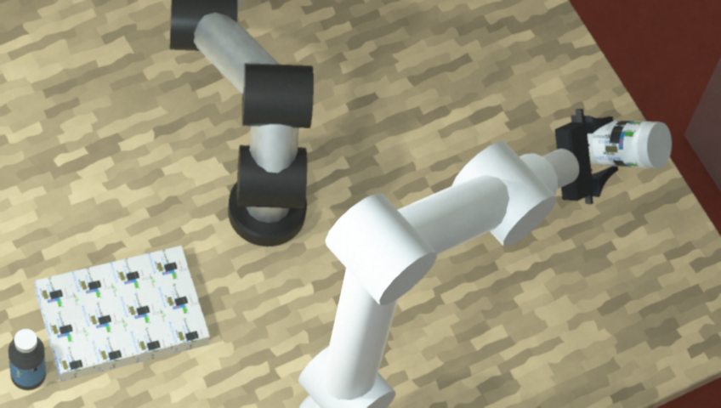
Prompt: What depth does the camera see the point at (78, 209) at, in meters? Roughly is fine.
Response: 3.4

Prompt: Which is closer to the camera if you compare the bottle at (631, 144) and the point at (186, 79)?
Response: bottle at (631, 144)

Prompt: How far off is the book at (122, 313) from whoever took this picture, in meters? Roughly is fine.
Response: 3.3

Prompt: Report the depth value at the point at (298, 174). Measure in meters. Roughly is fine.
Response: 3.2

Prompt: dist the bottle at (631, 144) to the book at (122, 313), in meters? Roughly is fine.
Response: 0.8

